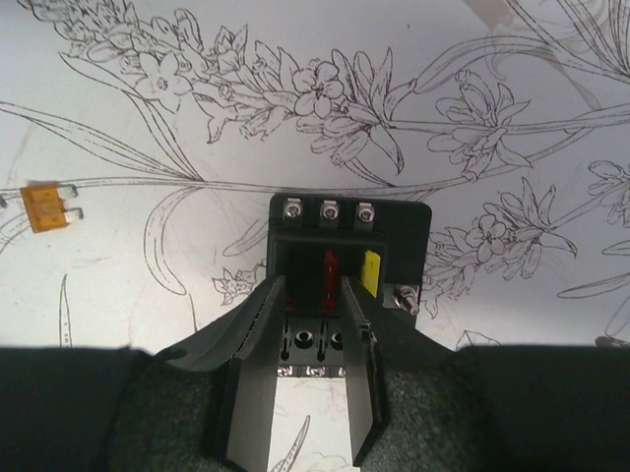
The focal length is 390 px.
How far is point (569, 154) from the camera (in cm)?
17.3
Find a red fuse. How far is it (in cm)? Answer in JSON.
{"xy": [331, 275], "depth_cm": 15.0}
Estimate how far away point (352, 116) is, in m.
0.16
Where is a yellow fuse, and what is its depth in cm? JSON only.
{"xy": [46, 213], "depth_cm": 15.6}
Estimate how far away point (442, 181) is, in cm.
17.1
